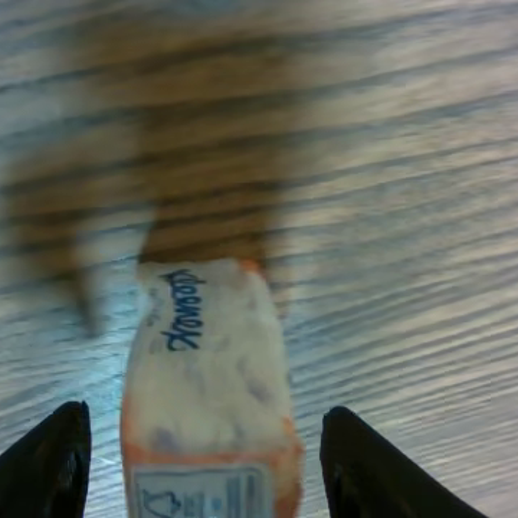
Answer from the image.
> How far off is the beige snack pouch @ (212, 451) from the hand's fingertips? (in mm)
23 mm
